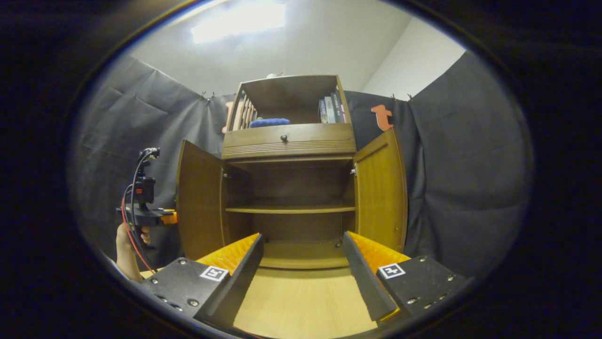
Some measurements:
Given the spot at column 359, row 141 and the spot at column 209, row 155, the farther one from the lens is the spot at column 359, row 141.
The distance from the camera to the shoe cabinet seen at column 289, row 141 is 57.9 centimeters.
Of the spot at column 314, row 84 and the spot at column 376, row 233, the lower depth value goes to the spot at column 376, row 233.
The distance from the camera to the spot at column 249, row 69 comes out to 167.1 centimeters.
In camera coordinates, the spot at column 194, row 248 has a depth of 31.7 centimeters.
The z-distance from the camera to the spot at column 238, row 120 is 76.1 centimeters.
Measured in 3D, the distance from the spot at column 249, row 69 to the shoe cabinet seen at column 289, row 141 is 209.0 centimeters.
